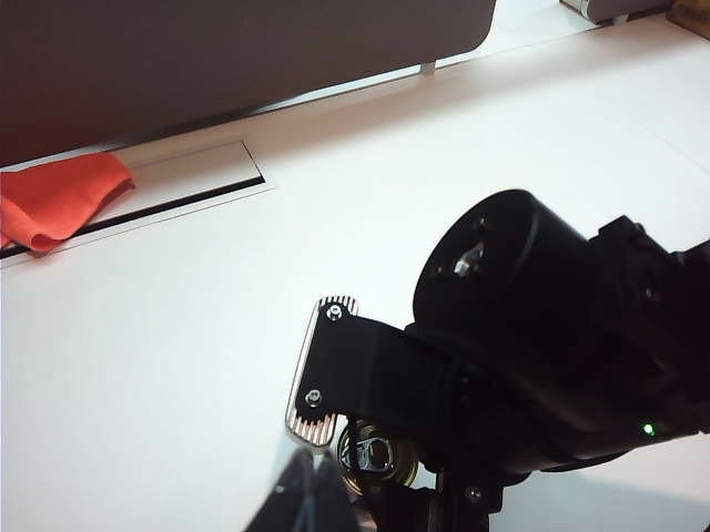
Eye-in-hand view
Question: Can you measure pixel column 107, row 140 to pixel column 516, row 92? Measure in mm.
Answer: 575 mm

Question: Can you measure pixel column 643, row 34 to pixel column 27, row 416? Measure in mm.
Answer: 1054 mm

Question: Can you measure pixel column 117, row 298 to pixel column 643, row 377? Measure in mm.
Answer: 477 mm

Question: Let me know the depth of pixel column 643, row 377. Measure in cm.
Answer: 17.3 cm

